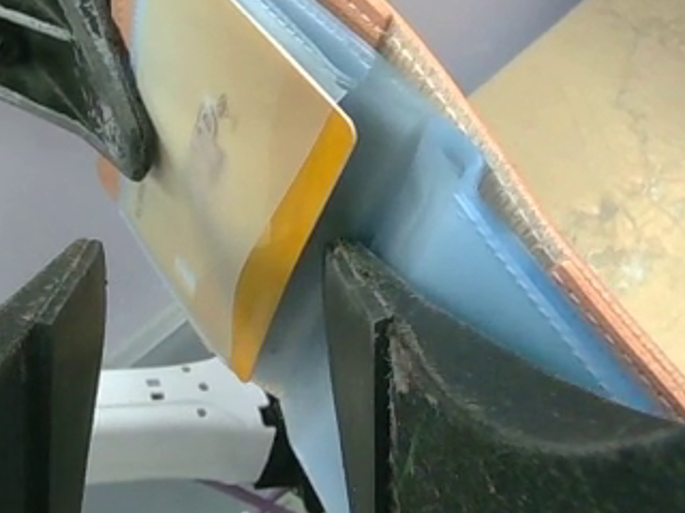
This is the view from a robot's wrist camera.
1. If you stuck a marker halfway between the wallet at (431, 195) and the glossy gold card at (255, 142), which side of the marker would the glossy gold card at (255, 142) be on, right or left?
left
2. Which way would a fan aimed from the wallet at (431, 195) at the glossy gold card at (255, 142) push the air, left or right as seen by the camera?
left
